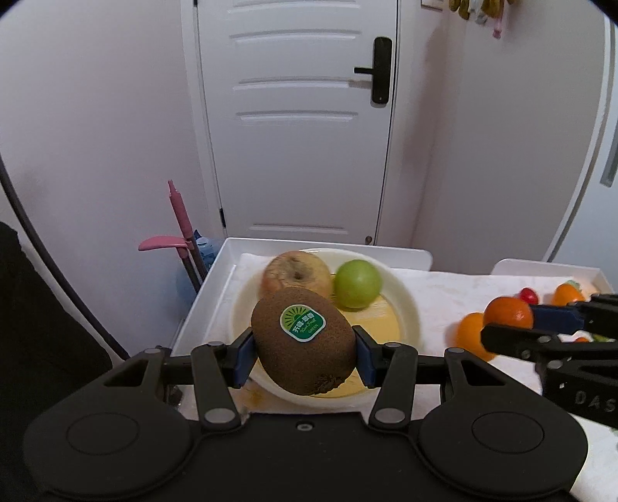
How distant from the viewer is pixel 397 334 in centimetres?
28.9

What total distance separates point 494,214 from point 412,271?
43.9cm

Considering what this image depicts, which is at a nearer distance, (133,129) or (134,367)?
(134,367)

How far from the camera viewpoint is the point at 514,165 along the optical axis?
49.2cm

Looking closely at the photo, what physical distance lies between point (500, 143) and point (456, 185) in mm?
303

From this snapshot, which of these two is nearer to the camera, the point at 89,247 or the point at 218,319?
the point at 218,319

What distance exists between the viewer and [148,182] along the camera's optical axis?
817 mm

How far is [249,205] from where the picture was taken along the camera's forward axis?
131.9 centimetres

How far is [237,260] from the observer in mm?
369

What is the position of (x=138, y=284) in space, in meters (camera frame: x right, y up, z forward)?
(-0.536, -0.054, 0.816)

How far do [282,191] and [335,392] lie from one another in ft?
3.677

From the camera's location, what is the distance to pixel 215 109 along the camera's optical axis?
1007 millimetres

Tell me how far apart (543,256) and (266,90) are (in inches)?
41.21

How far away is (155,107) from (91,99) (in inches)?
12.35

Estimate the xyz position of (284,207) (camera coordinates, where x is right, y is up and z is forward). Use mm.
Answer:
(-94, 280, 1311)

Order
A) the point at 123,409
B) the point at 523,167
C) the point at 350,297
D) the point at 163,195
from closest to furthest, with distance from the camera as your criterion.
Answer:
the point at 123,409 < the point at 350,297 < the point at 523,167 < the point at 163,195

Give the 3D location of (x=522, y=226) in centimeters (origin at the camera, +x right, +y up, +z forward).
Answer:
(46.5, 8.8, 48.1)

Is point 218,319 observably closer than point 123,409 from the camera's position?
No

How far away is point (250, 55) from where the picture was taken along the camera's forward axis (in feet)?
2.808

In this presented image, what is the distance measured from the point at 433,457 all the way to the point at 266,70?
1.170 metres

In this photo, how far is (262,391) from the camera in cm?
24.7

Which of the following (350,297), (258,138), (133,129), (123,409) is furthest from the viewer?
(258,138)

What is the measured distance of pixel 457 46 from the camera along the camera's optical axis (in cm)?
64.2
